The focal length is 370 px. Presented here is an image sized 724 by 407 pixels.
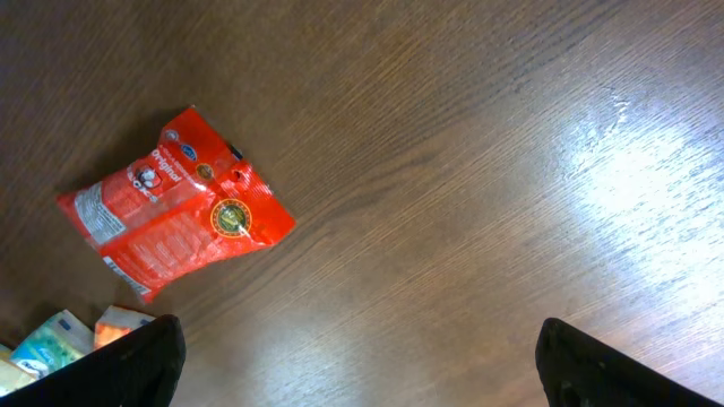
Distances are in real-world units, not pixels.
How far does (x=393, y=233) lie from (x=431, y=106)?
100 mm

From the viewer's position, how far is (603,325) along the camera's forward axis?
0.303 meters

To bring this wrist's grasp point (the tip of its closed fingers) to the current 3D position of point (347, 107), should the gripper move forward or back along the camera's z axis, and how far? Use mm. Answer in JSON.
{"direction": "forward", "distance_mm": 157}

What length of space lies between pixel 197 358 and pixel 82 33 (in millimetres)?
296

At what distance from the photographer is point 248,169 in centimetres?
27.0

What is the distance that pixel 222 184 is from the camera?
10.05 inches

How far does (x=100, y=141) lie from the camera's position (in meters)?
0.280

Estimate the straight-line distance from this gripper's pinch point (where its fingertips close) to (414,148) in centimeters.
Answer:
18.3

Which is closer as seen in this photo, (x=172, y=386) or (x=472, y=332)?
(x=172, y=386)

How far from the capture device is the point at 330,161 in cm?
26.8

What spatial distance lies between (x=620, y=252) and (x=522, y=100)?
0.144 metres

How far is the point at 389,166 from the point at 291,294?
0.144 meters

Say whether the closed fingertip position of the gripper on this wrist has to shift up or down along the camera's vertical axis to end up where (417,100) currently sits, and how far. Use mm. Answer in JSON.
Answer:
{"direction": "up", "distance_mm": 103}

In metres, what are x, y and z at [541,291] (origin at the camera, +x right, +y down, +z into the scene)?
(0.148, 0.072, 0.295)

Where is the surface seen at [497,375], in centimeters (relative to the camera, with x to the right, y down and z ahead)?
(12.7, 16.0, 33.5)

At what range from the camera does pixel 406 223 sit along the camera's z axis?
11.11 inches

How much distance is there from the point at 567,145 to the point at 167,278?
0.310 meters

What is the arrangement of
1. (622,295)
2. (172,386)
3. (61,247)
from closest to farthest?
1. (172,386)
2. (622,295)
3. (61,247)

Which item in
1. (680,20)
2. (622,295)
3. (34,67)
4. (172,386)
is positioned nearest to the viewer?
(172,386)

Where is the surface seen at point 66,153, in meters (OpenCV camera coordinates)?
(-0.231, -0.039, 0.286)

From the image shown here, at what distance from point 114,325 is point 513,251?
0.348 m

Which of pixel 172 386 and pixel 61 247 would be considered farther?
pixel 61 247

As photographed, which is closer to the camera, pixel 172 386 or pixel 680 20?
pixel 172 386

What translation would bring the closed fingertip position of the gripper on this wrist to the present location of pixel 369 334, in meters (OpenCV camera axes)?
(0.010, 0.083, 0.234)

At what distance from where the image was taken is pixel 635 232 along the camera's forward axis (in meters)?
0.268

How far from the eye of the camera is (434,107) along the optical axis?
246 millimetres

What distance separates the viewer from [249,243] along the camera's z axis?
271 mm
